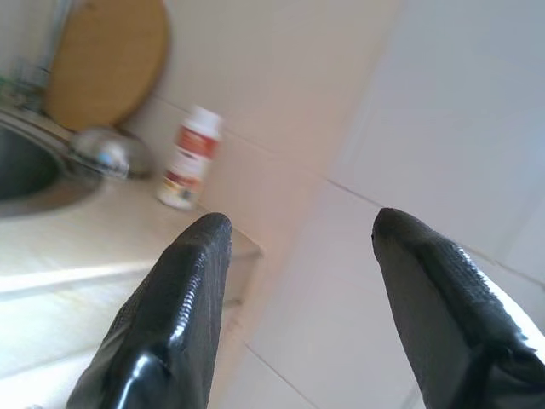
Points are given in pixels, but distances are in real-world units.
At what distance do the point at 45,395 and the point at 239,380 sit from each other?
8.89 inches

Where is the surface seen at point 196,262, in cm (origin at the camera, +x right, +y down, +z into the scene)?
(-1.5, 1.2, 6.8)

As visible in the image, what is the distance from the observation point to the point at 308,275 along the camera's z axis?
1.354 feet

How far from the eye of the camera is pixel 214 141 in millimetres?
456

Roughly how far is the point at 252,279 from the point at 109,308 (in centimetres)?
20.0

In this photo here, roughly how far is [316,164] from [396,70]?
0.138 metres

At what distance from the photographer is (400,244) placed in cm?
8.2

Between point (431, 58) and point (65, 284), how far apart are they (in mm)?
402

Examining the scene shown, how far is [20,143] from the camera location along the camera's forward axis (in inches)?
19.61

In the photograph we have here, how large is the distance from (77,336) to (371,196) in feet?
1.016

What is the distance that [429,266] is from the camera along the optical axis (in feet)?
0.224

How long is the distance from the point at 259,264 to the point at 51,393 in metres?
0.246

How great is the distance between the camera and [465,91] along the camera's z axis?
1.140ft

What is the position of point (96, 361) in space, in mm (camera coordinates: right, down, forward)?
(-29, 27, 58)

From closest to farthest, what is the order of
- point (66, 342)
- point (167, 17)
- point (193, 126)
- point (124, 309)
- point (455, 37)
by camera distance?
point (124, 309), point (66, 342), point (455, 37), point (193, 126), point (167, 17)

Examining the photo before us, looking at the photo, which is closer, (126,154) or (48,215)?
(48,215)

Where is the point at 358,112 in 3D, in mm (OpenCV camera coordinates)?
(100, -103, 403)

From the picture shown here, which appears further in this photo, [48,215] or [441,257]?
[48,215]

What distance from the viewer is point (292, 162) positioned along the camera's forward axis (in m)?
0.443

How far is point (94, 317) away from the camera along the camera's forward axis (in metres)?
0.280

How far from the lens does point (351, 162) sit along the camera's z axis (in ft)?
1.317

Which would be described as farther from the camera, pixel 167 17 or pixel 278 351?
pixel 167 17

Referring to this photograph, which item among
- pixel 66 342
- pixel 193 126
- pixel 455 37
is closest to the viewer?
pixel 66 342
